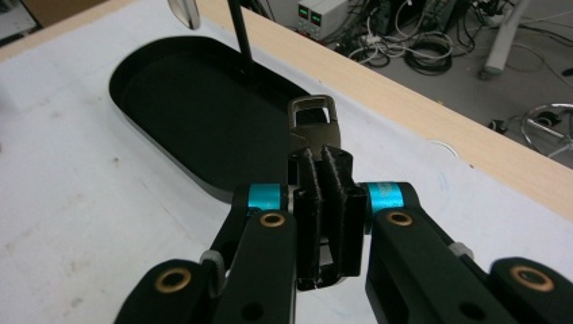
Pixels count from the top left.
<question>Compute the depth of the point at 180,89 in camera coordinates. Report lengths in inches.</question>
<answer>14.9 inches.</answer>
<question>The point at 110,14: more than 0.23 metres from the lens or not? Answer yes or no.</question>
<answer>Yes.</answer>
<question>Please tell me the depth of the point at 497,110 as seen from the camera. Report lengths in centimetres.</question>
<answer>117.2 centimetres.</answer>
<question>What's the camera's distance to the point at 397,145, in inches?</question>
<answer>12.5 inches.</answer>
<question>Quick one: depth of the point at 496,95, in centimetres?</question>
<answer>122.1 centimetres.</answer>
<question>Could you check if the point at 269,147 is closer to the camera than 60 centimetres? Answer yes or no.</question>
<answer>Yes.</answer>
